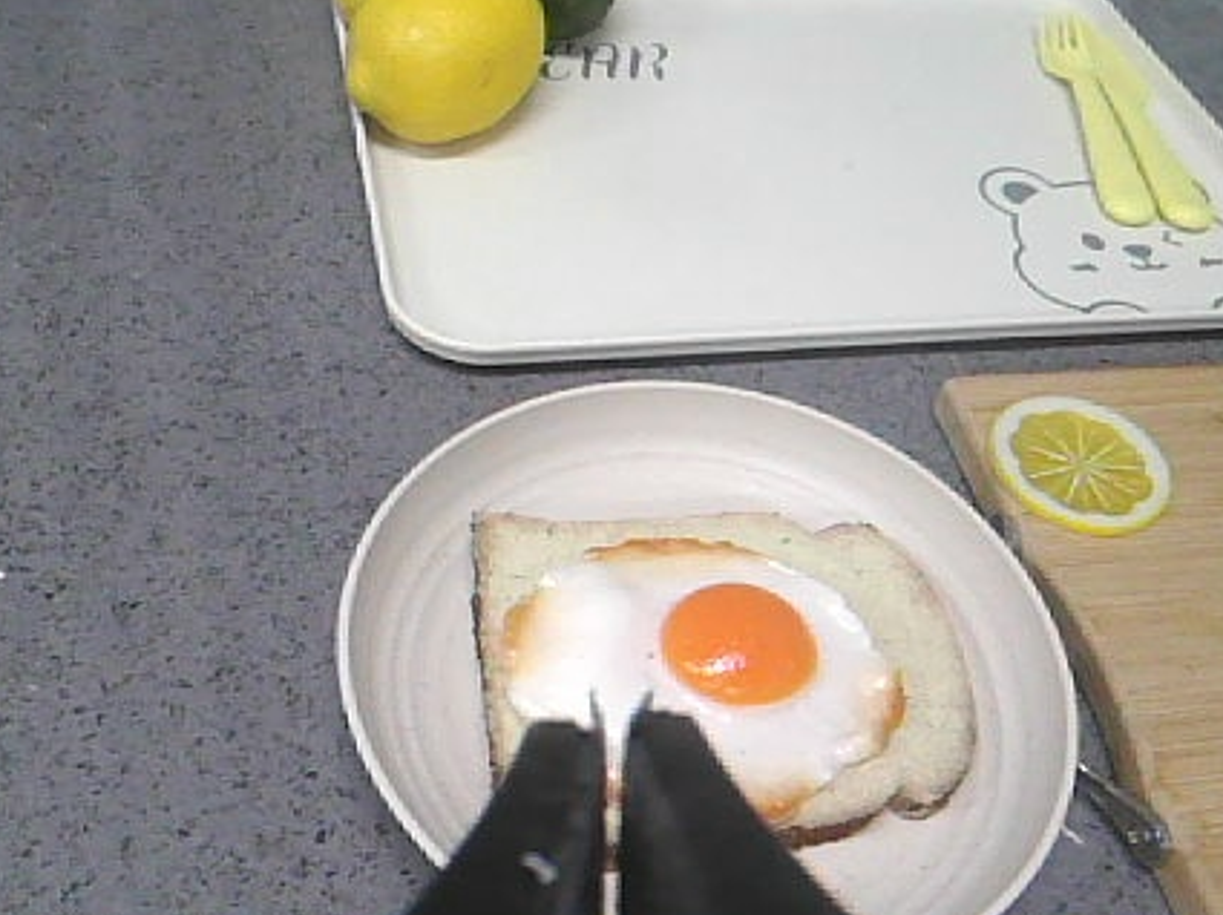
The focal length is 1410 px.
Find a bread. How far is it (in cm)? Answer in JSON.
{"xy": [925, 761], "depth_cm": 37.2}
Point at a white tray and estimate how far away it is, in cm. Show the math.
Position in the image: (789, 153)
Edge pixels: (363, 171), (1222, 130)
Size in the image = sqrt((1222 - 363)^2 + (171 - 130)^2) = 860 px
Actual size ≈ 37.5 cm
Distance from the camera = focal length * actual size / size in the image = 1410 * 37.5 / 860 = 61.5 cm
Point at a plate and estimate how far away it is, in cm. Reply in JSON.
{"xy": [611, 450], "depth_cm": 44.2}
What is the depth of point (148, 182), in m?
0.52
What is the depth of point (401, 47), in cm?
51.6
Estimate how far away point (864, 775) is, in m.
0.36
